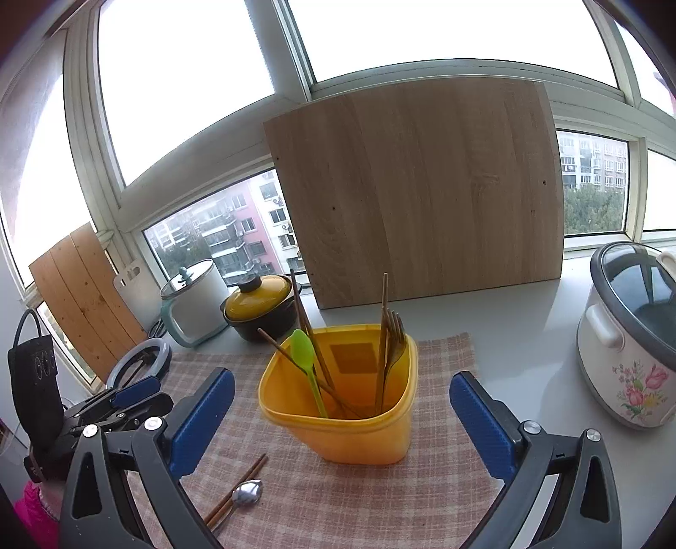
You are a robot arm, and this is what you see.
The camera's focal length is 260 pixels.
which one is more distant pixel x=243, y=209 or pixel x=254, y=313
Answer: pixel x=243, y=209
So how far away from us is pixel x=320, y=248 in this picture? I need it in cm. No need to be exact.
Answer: 50
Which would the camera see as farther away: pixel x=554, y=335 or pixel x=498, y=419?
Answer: pixel x=554, y=335
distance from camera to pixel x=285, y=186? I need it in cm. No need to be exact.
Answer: 46
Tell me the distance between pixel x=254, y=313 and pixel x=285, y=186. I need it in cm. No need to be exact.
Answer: 25
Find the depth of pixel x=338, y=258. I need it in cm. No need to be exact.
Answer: 50
